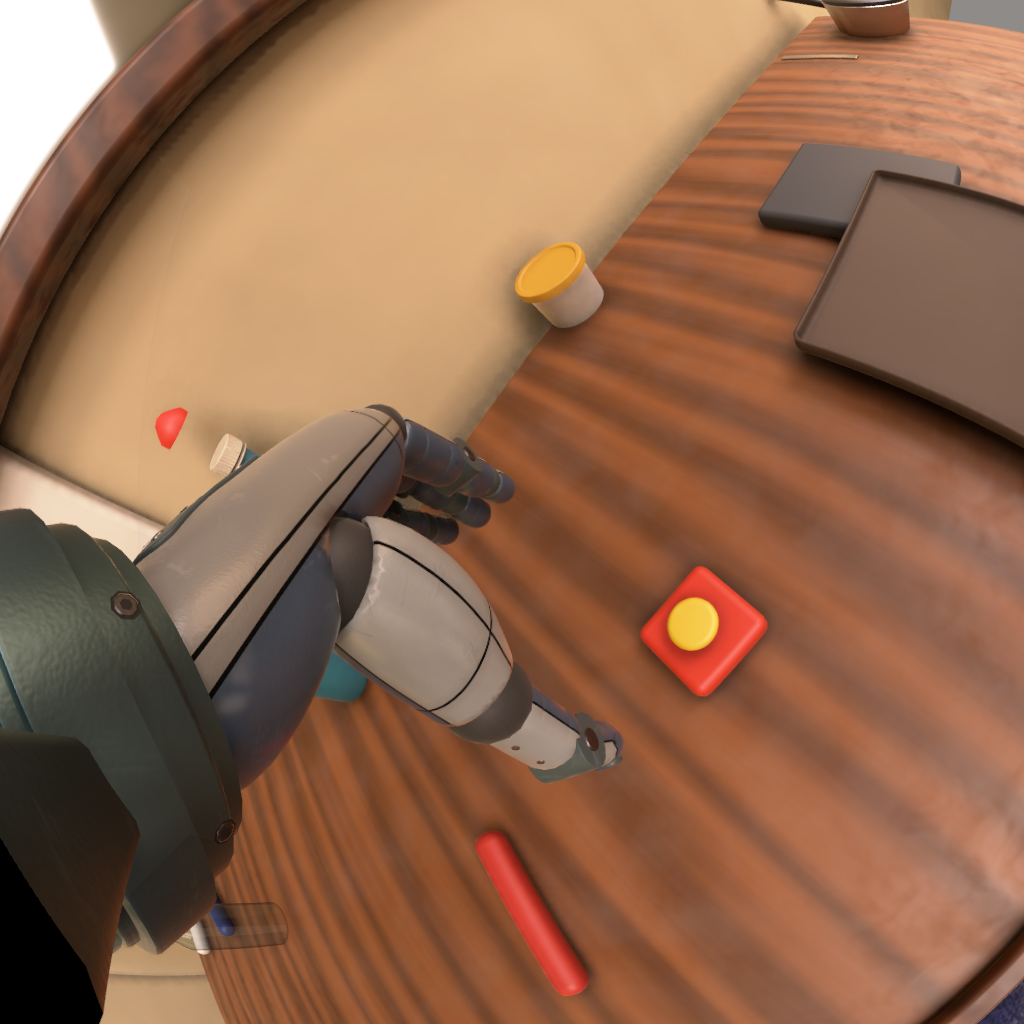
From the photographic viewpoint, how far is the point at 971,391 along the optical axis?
6.90 inches

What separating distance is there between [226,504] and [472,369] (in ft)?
1.412

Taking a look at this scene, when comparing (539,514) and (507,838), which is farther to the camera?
(539,514)

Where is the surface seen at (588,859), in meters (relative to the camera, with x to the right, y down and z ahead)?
(0.046, 0.211, 0.233)

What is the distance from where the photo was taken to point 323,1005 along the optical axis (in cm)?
27.5

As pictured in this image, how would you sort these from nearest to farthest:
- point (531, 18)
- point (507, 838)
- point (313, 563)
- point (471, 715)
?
point (313, 563), point (471, 715), point (507, 838), point (531, 18)

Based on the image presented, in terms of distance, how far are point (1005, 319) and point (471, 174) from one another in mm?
447

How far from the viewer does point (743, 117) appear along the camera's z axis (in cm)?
40.7

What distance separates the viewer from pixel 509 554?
1.211ft

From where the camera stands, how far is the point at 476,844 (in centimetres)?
26.0

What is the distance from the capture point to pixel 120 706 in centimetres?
3.2

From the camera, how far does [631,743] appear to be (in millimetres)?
253

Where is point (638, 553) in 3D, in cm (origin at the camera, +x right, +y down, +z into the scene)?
(8.2, 2.7, 30.2)

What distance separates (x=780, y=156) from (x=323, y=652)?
57.8 cm

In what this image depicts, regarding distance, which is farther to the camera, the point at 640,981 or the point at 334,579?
the point at 640,981

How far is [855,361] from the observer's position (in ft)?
0.730

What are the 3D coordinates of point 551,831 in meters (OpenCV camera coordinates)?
(0.025, 0.203, 0.255)

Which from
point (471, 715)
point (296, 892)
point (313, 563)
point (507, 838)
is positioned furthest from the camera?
point (296, 892)

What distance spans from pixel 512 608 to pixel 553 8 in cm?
60.4

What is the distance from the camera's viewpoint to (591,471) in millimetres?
352

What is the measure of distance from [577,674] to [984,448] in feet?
0.965

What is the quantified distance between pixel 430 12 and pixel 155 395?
1.379 feet

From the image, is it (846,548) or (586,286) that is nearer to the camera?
(846,548)
